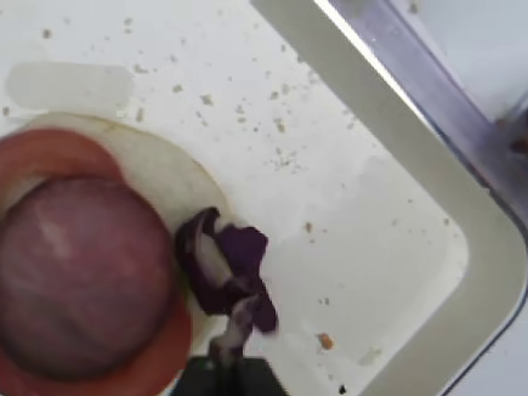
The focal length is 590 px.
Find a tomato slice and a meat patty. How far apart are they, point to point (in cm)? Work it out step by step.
Tomato slice: at (35, 154), depth ≈ 17.2 cm
Meat patty: at (81, 278), depth ≈ 17.2 cm
Difference across the image ≈ 3.8 cm
Depth difference = 17.2 - 17.2 = 0.0 cm
Total distance = √(difference across the image² + depth difference²) = √(3.8² + 0.0²) = 3.8 cm
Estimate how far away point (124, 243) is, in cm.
17.3
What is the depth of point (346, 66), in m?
0.201
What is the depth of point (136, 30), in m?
0.193
